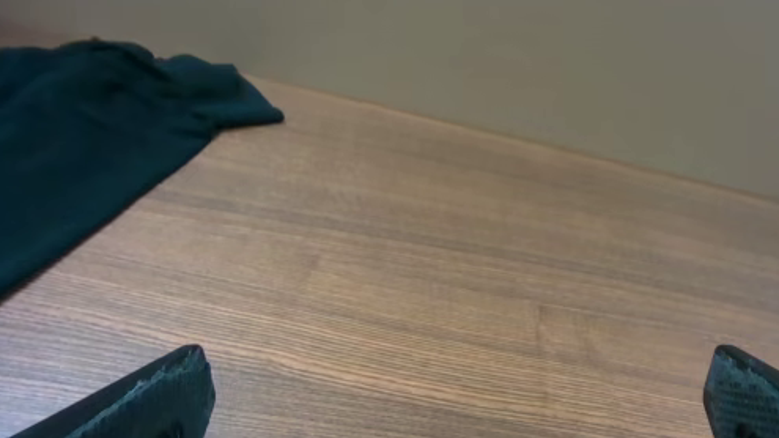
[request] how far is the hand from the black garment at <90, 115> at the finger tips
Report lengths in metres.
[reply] ~0.436 meters
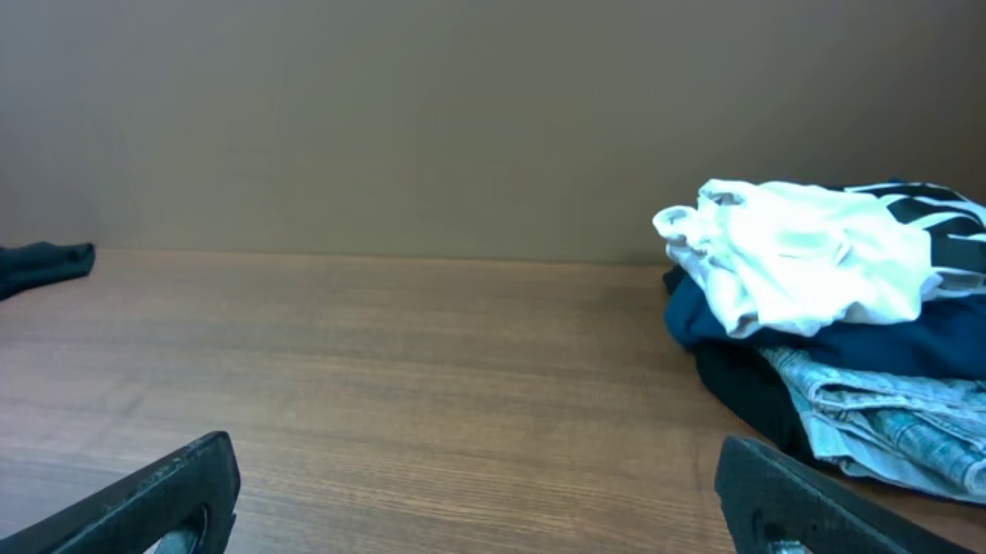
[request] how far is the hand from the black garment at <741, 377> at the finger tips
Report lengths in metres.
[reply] ~0.334 meters
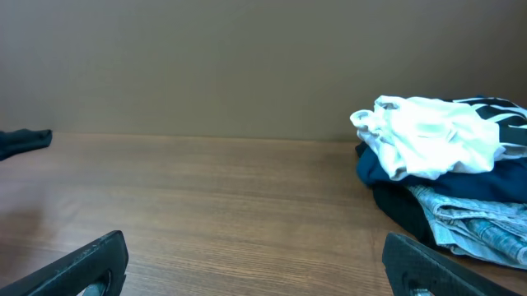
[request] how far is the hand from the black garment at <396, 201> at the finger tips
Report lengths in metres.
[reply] ~0.335 meters
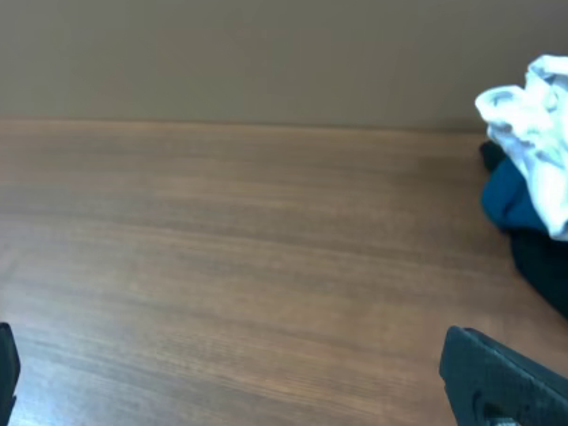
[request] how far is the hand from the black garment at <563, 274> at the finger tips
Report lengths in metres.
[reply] ~0.334 meters
